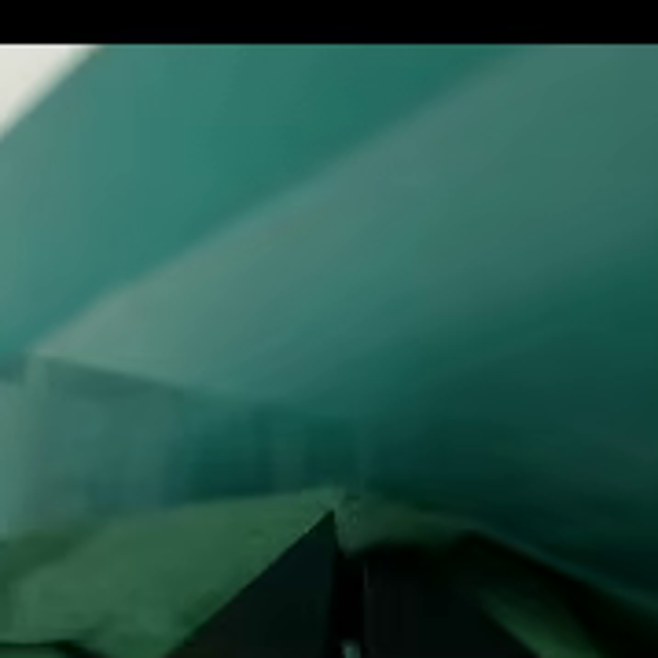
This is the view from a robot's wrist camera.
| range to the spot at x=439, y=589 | 146 mm |
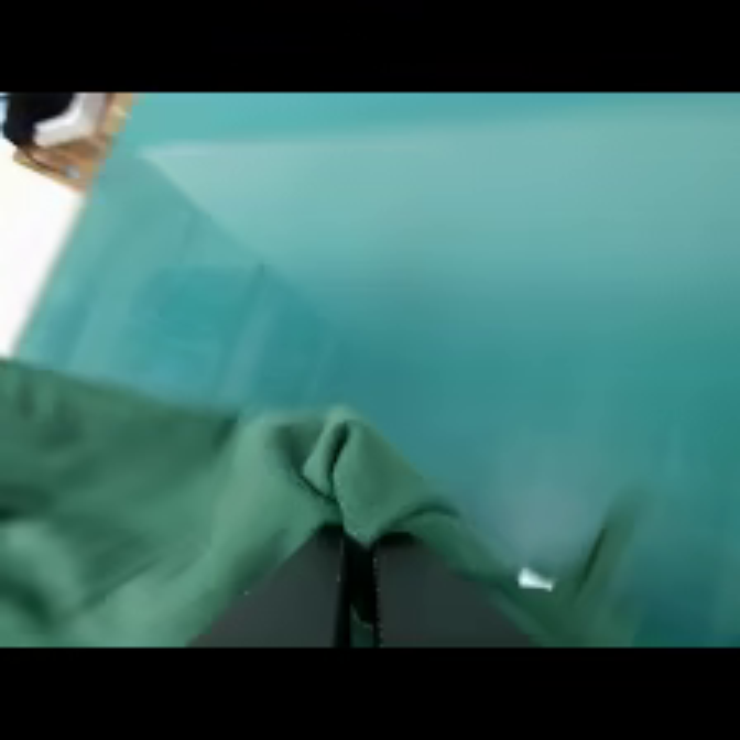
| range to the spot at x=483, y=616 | 135 mm |
